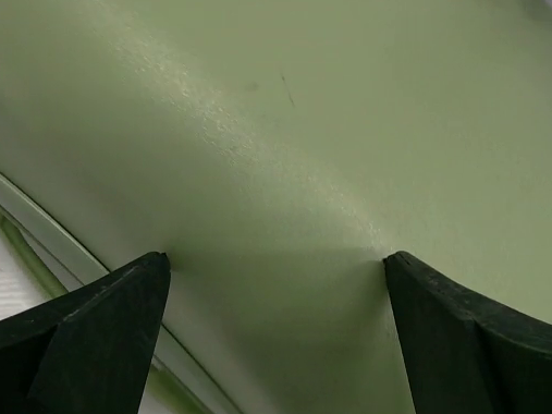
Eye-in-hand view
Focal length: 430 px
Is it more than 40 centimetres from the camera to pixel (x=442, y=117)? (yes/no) No.
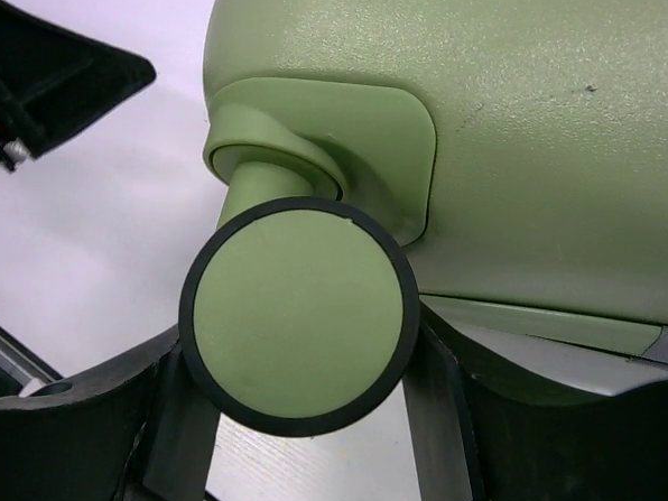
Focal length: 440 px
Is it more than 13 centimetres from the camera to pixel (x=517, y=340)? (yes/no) Yes.
